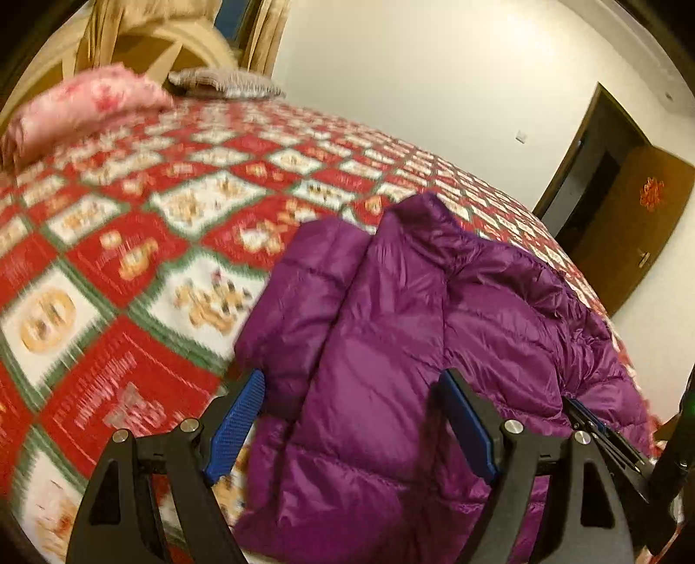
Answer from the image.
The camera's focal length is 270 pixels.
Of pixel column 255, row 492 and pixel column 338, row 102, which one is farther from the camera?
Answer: Pixel column 338, row 102
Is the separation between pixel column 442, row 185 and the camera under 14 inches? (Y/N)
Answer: N
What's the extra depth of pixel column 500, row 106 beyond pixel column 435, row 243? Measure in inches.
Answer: 48.1 inches
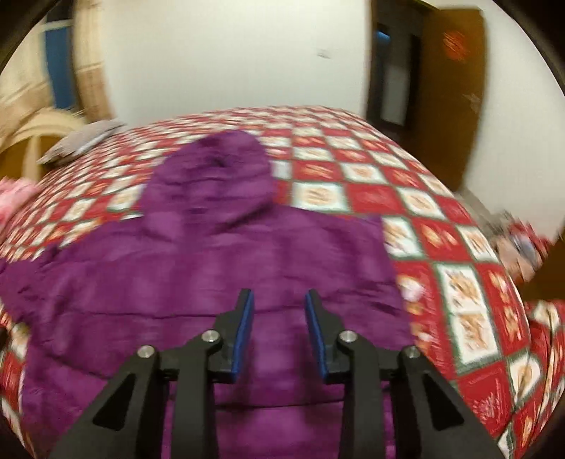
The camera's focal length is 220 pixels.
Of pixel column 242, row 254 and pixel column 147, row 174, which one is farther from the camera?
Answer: Pixel column 147, row 174
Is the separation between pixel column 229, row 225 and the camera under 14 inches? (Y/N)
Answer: Y
